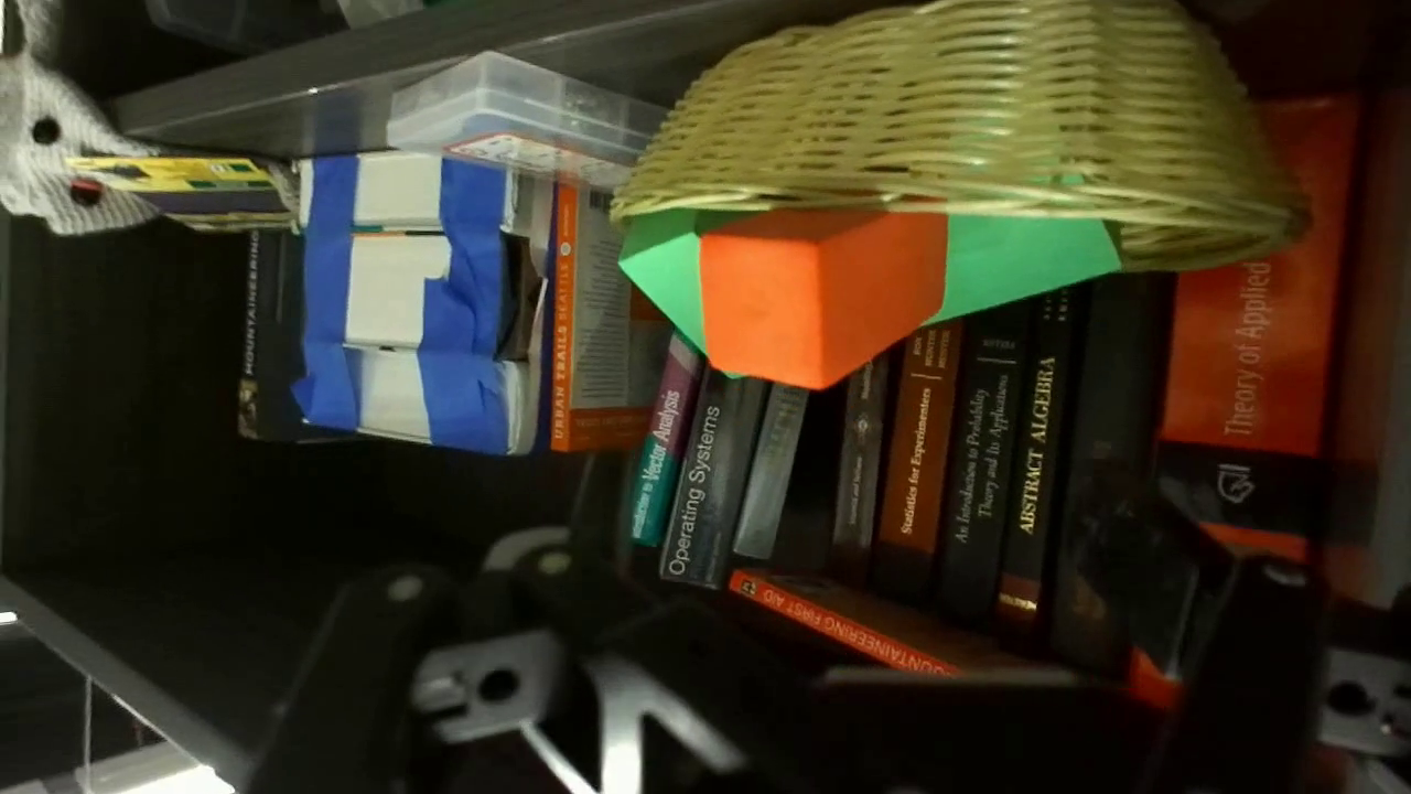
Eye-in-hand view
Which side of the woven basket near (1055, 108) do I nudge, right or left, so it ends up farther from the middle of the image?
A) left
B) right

A) left

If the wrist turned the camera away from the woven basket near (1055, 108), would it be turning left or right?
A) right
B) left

B) left

